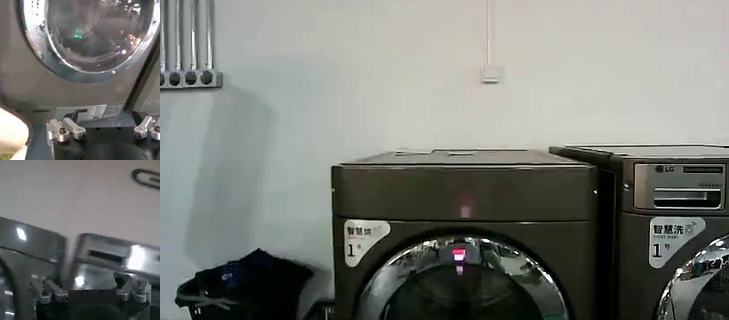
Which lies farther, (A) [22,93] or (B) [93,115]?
(B) [93,115]

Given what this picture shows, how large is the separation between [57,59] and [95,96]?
0.296 m

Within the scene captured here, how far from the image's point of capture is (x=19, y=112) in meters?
0.669

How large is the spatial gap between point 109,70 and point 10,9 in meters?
0.432

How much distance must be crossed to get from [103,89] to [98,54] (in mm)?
180

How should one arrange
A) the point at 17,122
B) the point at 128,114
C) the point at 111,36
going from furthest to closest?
the point at 128,114 → the point at 111,36 → the point at 17,122

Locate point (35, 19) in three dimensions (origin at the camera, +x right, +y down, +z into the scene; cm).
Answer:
(-13.4, -18.7, 46.4)

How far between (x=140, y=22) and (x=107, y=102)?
447 millimetres

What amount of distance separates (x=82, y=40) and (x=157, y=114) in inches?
30.93

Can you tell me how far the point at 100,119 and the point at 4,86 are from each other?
0.543 metres

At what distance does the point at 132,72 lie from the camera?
29.35 inches

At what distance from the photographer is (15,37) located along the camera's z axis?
0.504 meters

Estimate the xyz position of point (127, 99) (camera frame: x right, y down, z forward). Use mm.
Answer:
(321, 126, 923)

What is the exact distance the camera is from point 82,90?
0.696 m

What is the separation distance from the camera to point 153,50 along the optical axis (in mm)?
735

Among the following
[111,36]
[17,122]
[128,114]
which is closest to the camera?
[17,122]

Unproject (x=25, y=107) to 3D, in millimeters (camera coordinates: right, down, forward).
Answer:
(-233, 123, 666)

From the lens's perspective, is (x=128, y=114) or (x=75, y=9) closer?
(x=75, y=9)

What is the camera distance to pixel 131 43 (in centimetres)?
66.6

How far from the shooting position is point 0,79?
1.930ft

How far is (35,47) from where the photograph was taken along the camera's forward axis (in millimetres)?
512

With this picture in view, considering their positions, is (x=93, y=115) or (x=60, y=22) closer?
(x=60, y=22)
